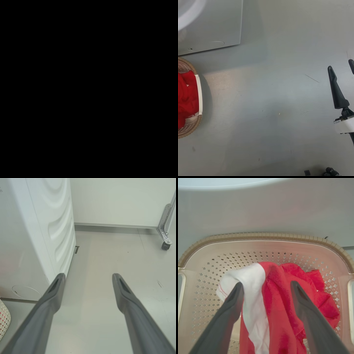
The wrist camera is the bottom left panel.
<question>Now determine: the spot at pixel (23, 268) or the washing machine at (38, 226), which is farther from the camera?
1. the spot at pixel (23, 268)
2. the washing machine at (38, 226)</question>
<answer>1</answer>
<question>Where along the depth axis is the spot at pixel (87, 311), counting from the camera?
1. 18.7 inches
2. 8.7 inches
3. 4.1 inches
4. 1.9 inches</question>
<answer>1</answer>
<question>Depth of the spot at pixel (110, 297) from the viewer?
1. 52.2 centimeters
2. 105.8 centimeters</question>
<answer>1</answer>
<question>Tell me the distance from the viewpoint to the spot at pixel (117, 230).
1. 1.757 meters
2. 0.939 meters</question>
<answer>2</answer>
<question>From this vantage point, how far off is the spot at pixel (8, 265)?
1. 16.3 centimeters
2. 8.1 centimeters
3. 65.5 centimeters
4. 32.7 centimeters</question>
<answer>4</answer>
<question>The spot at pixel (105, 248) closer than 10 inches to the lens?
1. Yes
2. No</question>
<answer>2</answer>
